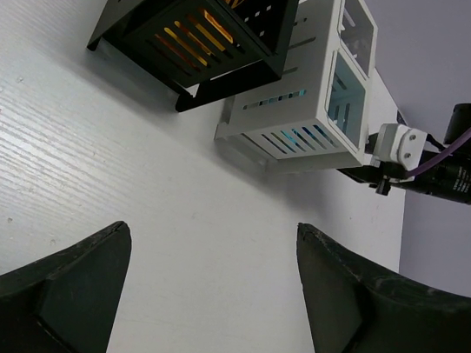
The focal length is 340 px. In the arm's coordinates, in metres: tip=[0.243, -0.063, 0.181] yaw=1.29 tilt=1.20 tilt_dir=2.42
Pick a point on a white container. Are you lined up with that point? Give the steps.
White container: at (303, 123)
Going straight down, the gripper lands at: (56, 229)
Gap right in the image ≈ 0.168 m
Gap up in the image ≈ 0.099 m
Image right, in the arm's axes = (cos(yaw), sin(yaw)) = (cos(1.29), sin(1.29)) = (0.277, 0.961)
Image up, in the arm's axes = (-sin(yaw), cos(yaw)) = (-0.961, 0.277)
Move = gap right · image right + gap up · image up = 0.168 · (0.277, 0.961) + 0.099 · (-0.961, 0.277) = (-0.049, 0.189) m
Target = tip + move = (0.243, -0.063) + (-0.049, 0.189) = (0.194, 0.126) m
Length of the move = √((-0.049)² + 0.189²) = 0.195 m
Lined up (within 0.02 m)? 0.195 ≥ 0.02, so no
